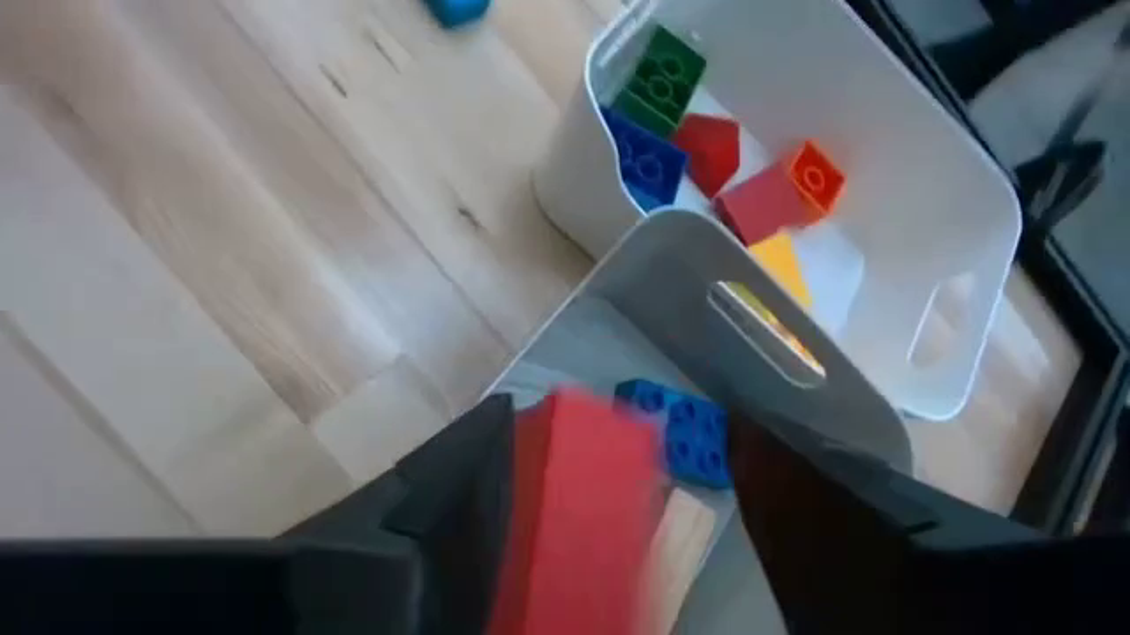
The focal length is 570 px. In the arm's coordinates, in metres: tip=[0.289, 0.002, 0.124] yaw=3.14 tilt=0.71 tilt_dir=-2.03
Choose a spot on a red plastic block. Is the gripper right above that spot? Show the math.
Red plastic block: at (708, 134)
Spot straight below the gripper: (481, 446)
Offset right in the image ≈ 0.098 m
Offset up in the image ≈ 0.147 m
Image right, in the arm's axes = (cos(yaw), sin(yaw)) = (cos(3.14), sin(3.14)) = (-1.000, 0.002)
Image up, in the arm's axes = (-sin(yaw), cos(yaw)) = (-0.002, -1.000)
Move = offset right · image right + offset up · image up = 0.098 · (-1.000, 0.002) + 0.147 · (-0.002, -1.000) = (-0.098, -0.147) m
Target = tip + move = (0.289, 0.002) + (-0.098, -0.147) = (0.191, -0.145) m
Length of the move = √((-0.098)² + (-0.147)²) = 0.177 m
Lined up (within 0.02 m)? 0.177 ≥ 0.02, so no
